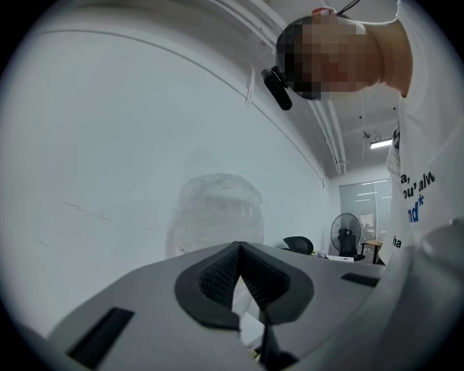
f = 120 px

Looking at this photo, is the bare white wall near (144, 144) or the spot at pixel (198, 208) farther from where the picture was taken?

The bare white wall near (144, 144).

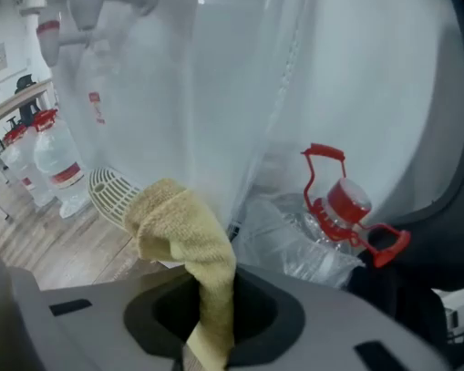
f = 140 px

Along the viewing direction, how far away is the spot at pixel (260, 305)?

60 millimetres.

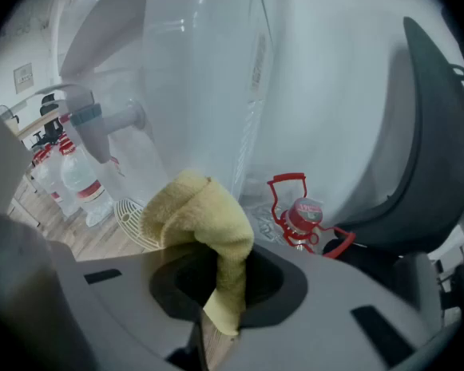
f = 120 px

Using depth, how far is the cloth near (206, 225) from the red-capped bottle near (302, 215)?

171 millimetres.

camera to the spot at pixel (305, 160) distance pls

296 millimetres.

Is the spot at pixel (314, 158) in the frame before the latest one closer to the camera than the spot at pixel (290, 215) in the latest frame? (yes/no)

No.

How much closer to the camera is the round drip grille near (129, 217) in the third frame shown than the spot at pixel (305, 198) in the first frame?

1087 millimetres.

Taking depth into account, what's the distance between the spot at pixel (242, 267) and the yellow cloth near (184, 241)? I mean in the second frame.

46 millimetres.

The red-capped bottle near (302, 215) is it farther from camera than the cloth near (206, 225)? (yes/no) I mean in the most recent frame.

Yes.

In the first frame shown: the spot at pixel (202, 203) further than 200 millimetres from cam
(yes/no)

Yes.

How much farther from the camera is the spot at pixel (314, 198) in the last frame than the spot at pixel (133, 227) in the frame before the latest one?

282 millimetres.

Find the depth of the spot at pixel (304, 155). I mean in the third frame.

290 millimetres.

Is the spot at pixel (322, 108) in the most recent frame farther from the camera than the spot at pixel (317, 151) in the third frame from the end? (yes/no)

No.

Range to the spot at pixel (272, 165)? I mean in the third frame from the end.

863 millimetres.

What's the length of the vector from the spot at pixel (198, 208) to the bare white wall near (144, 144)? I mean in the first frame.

335 millimetres.

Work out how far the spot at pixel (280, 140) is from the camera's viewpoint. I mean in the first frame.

1027 millimetres.

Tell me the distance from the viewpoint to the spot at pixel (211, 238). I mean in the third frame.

80 millimetres.

